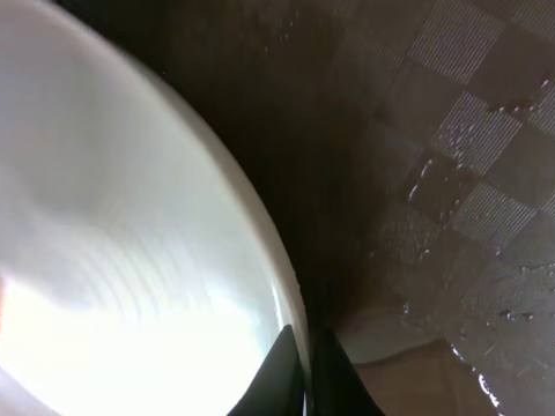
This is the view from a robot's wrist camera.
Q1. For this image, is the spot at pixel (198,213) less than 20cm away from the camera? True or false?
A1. True

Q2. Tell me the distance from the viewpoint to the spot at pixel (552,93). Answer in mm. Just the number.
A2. 64

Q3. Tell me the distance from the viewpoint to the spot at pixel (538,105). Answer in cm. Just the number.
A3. 6.6

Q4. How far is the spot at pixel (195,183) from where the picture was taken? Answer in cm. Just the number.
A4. 9.2

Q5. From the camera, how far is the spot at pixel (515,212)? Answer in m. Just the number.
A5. 0.073

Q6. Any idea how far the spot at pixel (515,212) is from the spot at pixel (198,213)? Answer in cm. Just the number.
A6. 7.2

